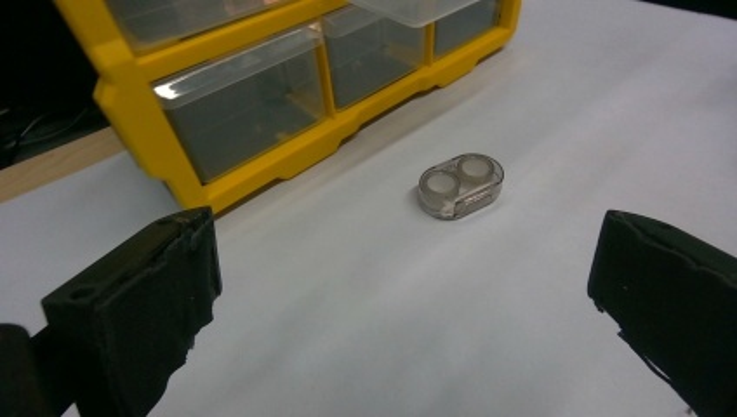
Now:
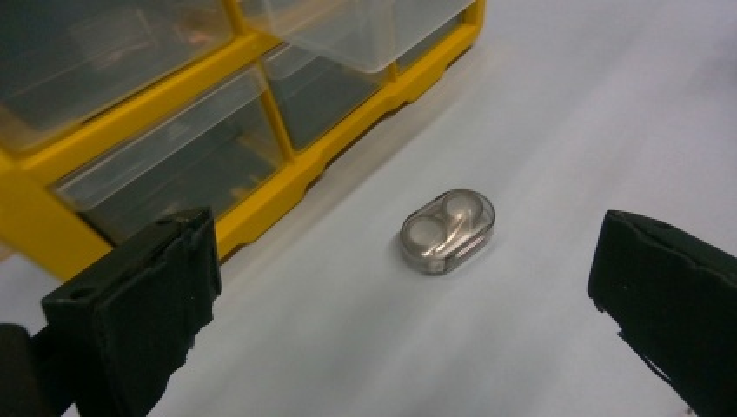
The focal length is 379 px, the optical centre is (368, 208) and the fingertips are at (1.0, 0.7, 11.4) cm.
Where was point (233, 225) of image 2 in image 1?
[274, 159]
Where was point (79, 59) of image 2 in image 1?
out of view
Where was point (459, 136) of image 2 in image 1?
[481, 117]
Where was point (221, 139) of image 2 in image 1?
[272, 94]
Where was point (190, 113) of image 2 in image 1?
[260, 50]
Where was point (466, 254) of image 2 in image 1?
[474, 204]
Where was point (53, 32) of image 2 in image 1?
out of view
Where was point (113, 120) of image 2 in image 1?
[205, 41]
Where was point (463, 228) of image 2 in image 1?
[474, 183]
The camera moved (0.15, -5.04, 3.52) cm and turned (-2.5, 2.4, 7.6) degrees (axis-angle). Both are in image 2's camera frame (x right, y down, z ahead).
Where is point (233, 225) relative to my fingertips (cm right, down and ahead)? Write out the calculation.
Match in image 1: (274, 159)
Lens distortion: small
With the camera's turn undone = (274, 159) rotated by (2.5, -2.4, -7.6) degrees = (249, 156)
Parallax in y = 156 - 225 = -69 px
Pixels from centre = 156 - 208 = -52 px
Depth = (focal length × move down - pixels from centre × move ahead) / parallax = (379 × (-5.04) - (-52) × 3.52) / (-69) = (-1910.16 - (-183.04)) / (-69) = -1727.12 / (-69) = 25.0 cm
Right of the camera = (x - centre x) × depth / focal length = (233 - 368) × 25.0 / 379 = -8.9 cm
Down from the camera = (y - centre y) × depth / focal length = (225 - 208) × 25.0 / 379 = 1.1 cm
Offset = (right, down, depth) - fingertips = (-8.9, 1.1, 25.0) - (1.0, 0.7, 11.4) = (-9.9, 0.4, 13.6) cm
Is that point where the fingertips would close? no
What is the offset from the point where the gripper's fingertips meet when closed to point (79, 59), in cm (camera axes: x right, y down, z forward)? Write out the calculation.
Match in image 1: out of view, so can't triangulate
Depth by eye ≈ 15.4 cm
Right of the camera ≈ -11.9 cm
Down from the camera ≈ -6.1 cm
Offset = (right, down, depth) - fingertips = (-11.9, -6.1, 15.4) - (1.0, 0.7, 11.4) = (-12.9, -6.8, 4.0) cm
Is that point where the fingertips would close? no
